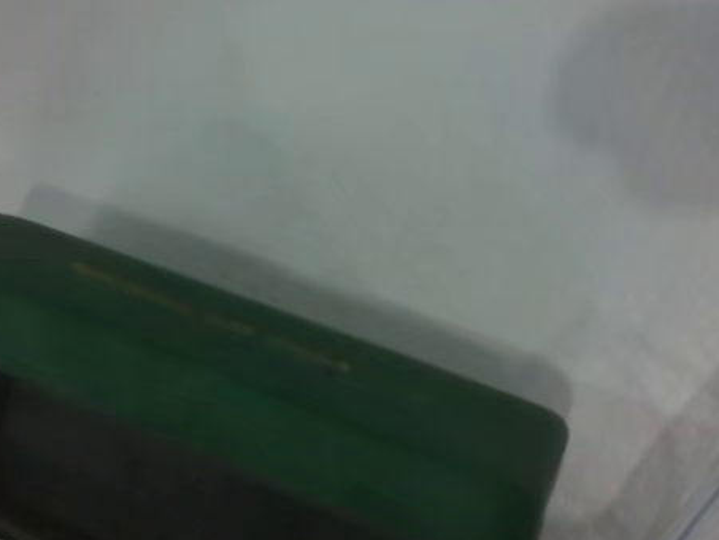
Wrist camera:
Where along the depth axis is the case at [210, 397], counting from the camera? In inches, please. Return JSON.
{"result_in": 7.4}

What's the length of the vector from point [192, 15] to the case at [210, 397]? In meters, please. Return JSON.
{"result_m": 0.139}

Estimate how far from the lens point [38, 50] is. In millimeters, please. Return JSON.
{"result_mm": 290}

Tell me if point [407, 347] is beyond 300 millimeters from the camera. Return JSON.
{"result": false}

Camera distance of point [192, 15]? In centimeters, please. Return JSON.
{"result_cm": 28.1}

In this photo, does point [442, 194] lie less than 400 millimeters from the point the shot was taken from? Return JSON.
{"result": true}

